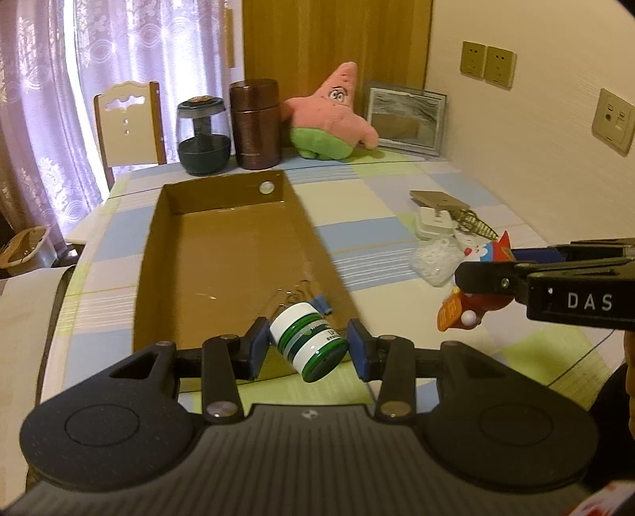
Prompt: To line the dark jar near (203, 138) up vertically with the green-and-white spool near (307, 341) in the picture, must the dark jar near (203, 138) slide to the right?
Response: yes

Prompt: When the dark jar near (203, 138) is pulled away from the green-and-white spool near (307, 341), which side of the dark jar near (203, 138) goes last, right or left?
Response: right

